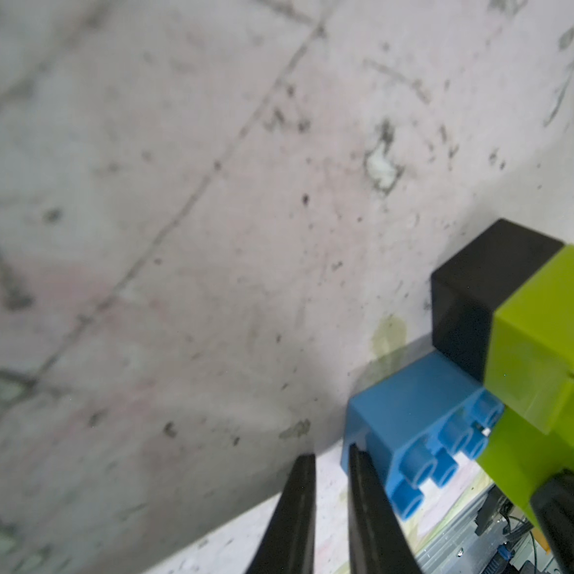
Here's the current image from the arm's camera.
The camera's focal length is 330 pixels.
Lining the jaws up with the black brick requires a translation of 4 cm to the right and 5 cm up.
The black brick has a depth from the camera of 8 cm.
